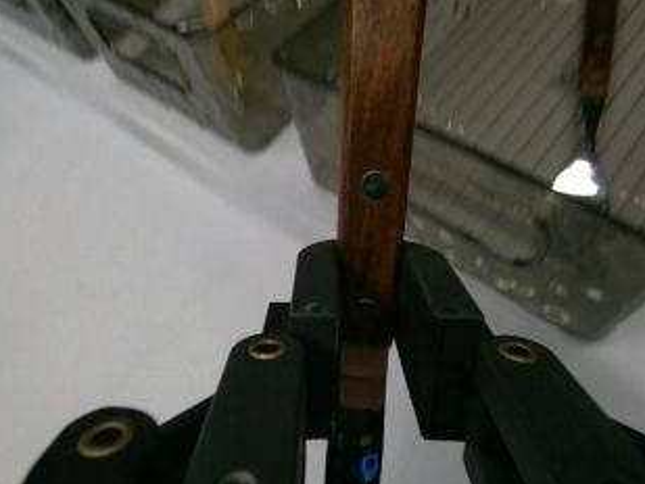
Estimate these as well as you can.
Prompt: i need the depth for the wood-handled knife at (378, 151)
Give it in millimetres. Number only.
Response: 82

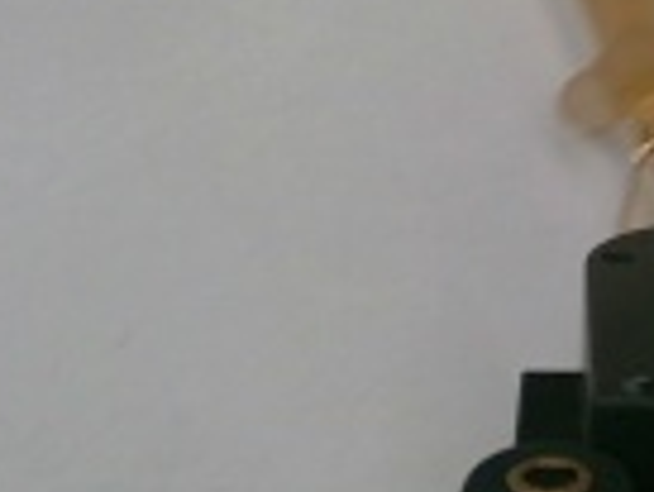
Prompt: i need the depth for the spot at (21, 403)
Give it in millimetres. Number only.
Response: 164

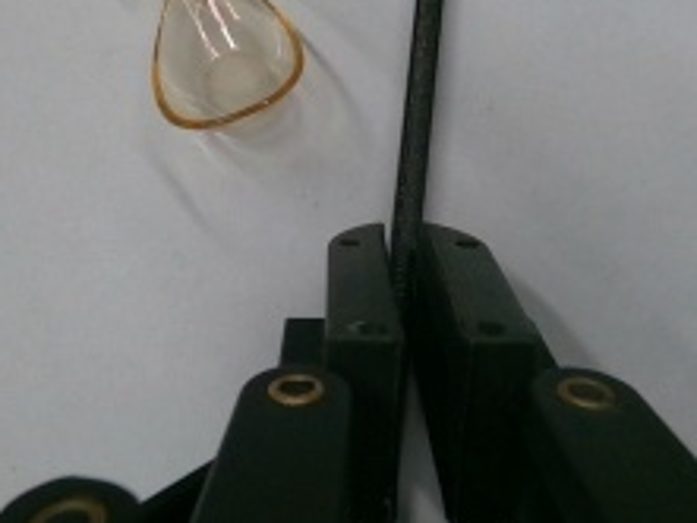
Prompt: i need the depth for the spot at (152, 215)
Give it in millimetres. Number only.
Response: 118

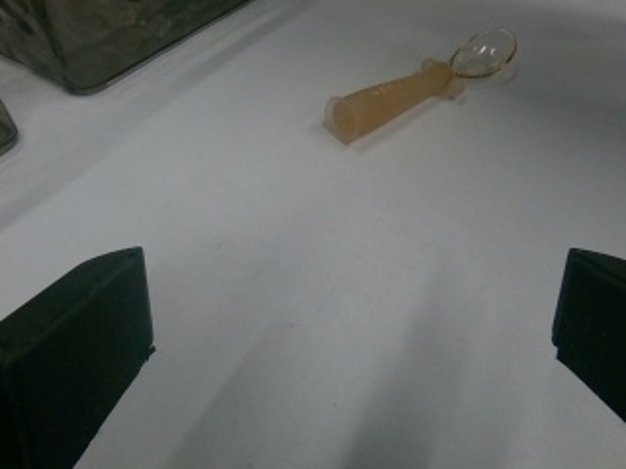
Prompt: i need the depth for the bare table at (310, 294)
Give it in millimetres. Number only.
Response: 142

